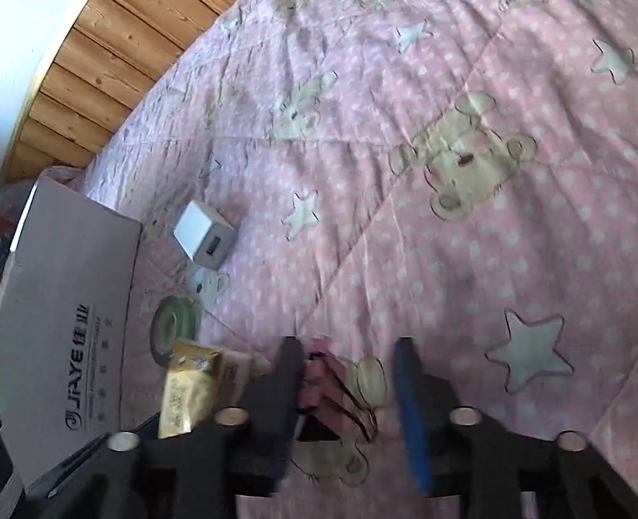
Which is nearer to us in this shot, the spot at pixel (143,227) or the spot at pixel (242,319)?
The spot at pixel (242,319)
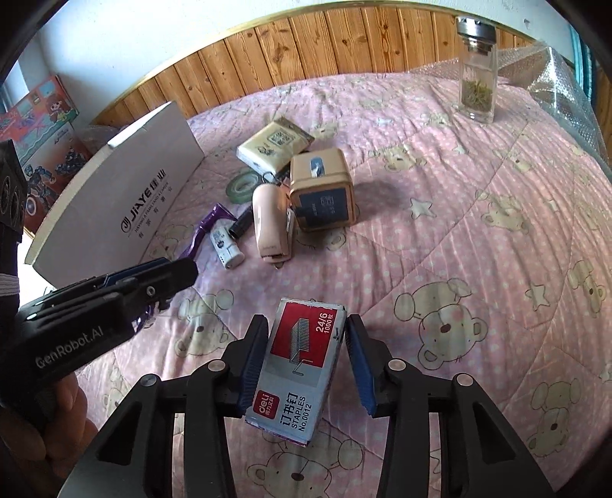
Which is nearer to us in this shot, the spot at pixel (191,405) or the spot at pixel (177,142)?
The spot at pixel (191,405)
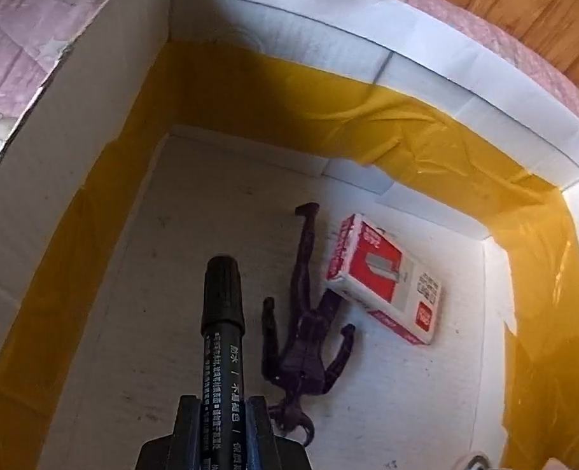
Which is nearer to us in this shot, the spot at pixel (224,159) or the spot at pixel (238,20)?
The spot at pixel (238,20)
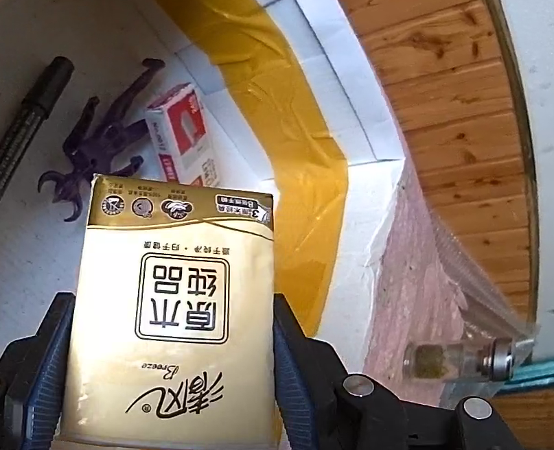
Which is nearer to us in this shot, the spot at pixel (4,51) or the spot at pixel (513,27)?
The spot at pixel (4,51)
